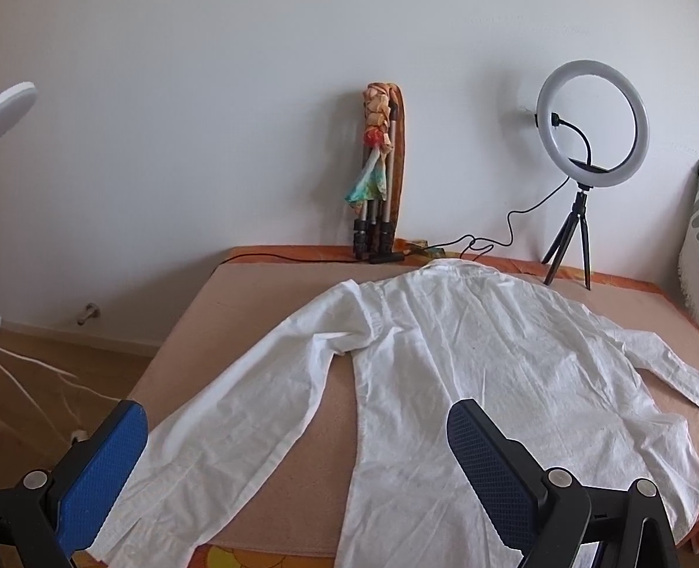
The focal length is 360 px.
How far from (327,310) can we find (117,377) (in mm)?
717

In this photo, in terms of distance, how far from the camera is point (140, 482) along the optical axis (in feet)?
0.757

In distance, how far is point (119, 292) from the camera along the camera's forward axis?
0.785 metres

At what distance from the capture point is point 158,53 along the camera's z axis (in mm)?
526

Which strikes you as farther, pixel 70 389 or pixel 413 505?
pixel 70 389

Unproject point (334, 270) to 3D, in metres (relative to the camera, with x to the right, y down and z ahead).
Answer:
(-0.027, -0.023, 0.626)

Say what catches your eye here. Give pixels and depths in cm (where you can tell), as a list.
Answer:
- white long-sleeved shirt [468, 372]: 38.9 cm
- clip lamp [0, 118]
- tan-covered table [247, 313]: 48.8 cm

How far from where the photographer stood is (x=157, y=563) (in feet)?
0.561

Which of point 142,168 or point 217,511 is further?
point 142,168

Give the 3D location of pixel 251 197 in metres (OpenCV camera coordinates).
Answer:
(-0.192, -0.174, 0.682)

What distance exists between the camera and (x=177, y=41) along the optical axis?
519 millimetres

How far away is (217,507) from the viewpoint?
22.7 centimetres

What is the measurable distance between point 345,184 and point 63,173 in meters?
0.673

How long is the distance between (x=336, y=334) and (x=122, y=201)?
0.606 meters

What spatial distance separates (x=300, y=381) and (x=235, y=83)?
549 millimetres

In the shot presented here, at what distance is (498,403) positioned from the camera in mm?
349

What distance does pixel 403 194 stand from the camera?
68.4cm

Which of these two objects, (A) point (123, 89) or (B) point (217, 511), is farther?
(A) point (123, 89)
